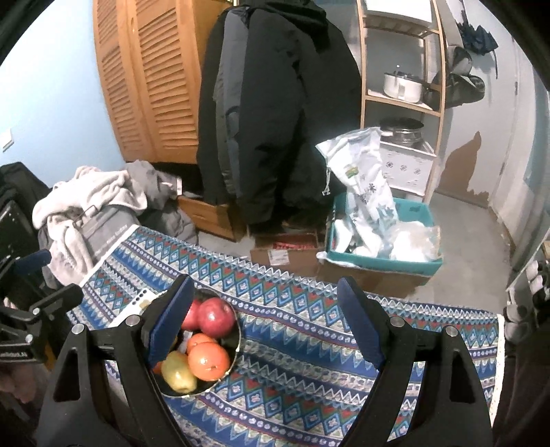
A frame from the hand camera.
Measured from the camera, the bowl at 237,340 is 13 inches away.
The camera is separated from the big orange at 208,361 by 10 inches.
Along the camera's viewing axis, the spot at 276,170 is 24 inches out.
